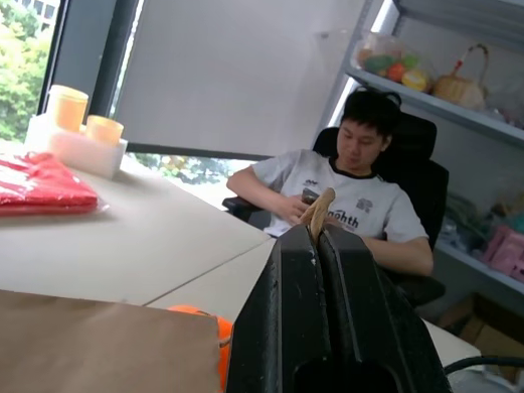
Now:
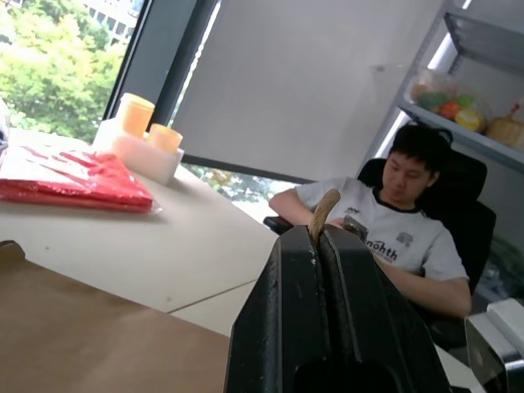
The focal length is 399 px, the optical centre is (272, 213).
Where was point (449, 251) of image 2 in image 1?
[407, 212]
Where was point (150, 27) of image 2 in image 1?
[75, 10]
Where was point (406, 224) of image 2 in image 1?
[365, 190]
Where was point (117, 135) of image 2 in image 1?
[50, 132]
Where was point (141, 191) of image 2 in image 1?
[84, 190]
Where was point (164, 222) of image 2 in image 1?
[113, 219]
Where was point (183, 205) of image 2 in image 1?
[133, 198]
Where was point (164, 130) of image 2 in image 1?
[102, 121]
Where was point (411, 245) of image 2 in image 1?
[371, 210]
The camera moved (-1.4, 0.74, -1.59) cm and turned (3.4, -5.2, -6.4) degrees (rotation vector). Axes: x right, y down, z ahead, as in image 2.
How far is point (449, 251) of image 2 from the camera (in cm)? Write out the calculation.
Match in image 1: (407, 212)
Lens distortion: small
With the camera's turn undone = (407, 212) rotated by (-3.4, 5.2, 6.4) degrees = (447, 254)
Parallax in y = 254 - 251 = 3 px, too small to triangulate
Depth by eye ~ 116.6 cm
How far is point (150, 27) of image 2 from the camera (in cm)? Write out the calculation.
Match in image 1: (75, 10)
Lens distortion: small
With the camera's turn undone = (75, 10) rotated by (-3.4, 5.2, 6.4) degrees = (144, 28)
Parallax in x = 144 - 150 = -6 px, too small to triangulate
Depth by eye ~ 106.0 cm
